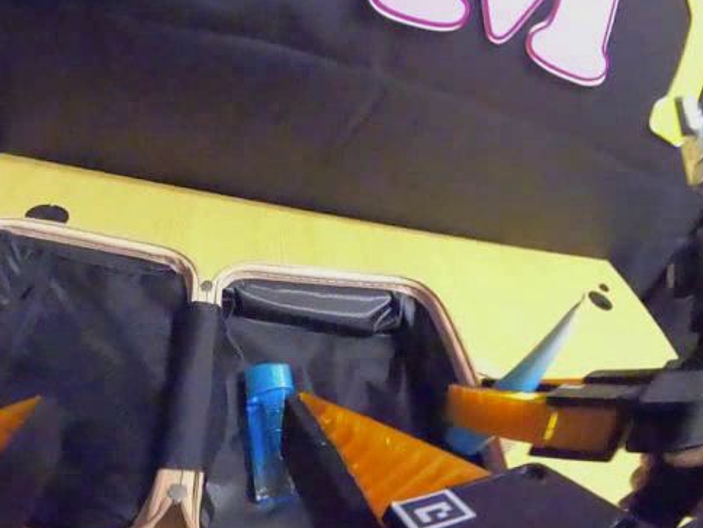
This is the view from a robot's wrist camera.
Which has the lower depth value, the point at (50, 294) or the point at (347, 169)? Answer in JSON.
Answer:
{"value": "point at (50, 294)"}
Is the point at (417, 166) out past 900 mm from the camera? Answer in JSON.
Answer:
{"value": false}
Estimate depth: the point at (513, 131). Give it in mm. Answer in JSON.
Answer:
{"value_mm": 570}
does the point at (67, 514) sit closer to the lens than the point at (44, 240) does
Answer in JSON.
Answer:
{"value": true}
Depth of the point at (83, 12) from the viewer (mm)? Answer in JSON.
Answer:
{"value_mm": 356}
